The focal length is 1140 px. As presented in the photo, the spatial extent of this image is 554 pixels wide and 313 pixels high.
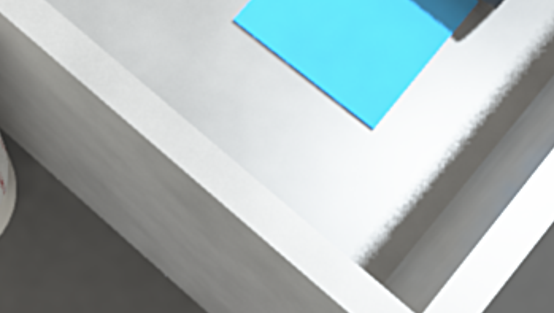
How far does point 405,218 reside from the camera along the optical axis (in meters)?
0.597

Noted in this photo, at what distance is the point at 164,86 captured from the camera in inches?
23.59

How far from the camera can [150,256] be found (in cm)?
56.7

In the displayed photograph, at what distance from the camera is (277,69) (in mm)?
609

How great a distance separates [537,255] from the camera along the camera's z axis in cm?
60.4

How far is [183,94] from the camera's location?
1.966ft
